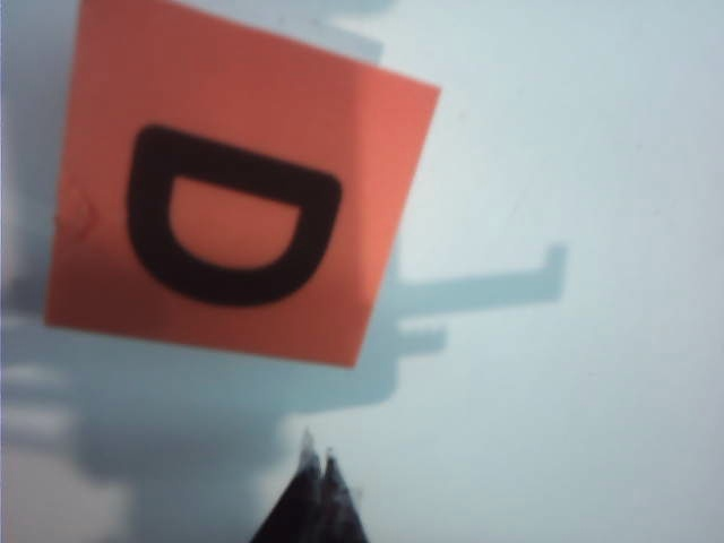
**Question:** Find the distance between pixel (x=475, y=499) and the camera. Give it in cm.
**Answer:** 18.9

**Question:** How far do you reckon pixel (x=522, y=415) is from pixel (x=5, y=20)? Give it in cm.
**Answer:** 18.1

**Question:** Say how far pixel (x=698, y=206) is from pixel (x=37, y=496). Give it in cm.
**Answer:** 21.9

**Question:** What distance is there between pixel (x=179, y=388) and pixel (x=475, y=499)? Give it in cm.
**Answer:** 11.4

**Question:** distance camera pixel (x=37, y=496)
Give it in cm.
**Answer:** 14.9

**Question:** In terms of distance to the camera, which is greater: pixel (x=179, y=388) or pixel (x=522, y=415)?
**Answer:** pixel (x=522, y=415)

